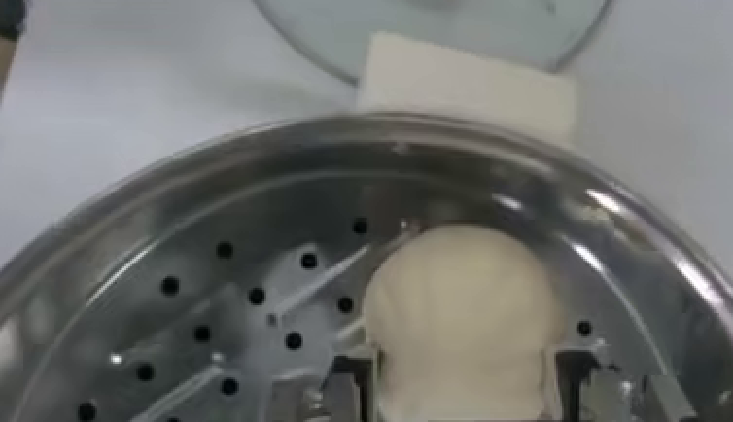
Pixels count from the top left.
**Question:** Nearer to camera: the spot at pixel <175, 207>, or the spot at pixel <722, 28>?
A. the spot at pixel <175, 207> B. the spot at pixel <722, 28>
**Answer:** A

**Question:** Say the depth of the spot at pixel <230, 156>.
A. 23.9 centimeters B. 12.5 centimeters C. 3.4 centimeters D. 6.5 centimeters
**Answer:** A

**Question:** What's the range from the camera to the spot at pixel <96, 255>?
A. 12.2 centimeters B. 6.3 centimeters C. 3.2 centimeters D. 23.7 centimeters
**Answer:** D

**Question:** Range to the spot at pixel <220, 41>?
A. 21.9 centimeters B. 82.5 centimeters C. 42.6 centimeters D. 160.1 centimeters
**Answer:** C

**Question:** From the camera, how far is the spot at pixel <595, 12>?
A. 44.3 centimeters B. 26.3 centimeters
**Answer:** A

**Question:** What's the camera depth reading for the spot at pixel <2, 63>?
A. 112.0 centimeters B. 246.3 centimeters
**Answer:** A

